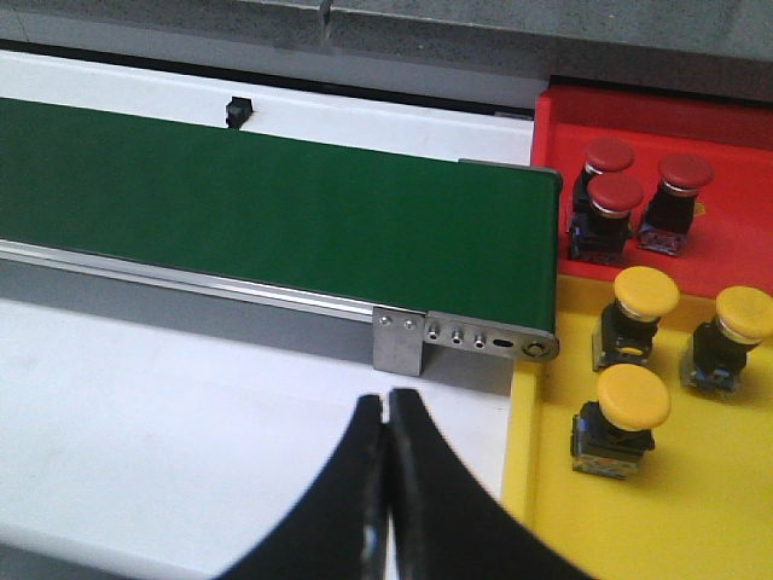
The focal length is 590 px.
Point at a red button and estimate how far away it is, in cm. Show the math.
Pixel: (608, 154)
Endpoints: (586, 154), (633, 154)
Size in the image = 633 − 586 = 47 px
True size ≈ 3.4 cm
Depth = focal length × true size / size in the image = 590 × 3.4 / 47 = 42.7 cm
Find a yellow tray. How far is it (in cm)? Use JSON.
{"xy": [691, 516], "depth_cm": 34.7}
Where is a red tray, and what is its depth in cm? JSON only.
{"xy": [728, 250], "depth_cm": 48.7}
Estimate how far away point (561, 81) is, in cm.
58.5
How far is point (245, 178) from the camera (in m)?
0.443
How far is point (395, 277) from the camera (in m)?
0.380
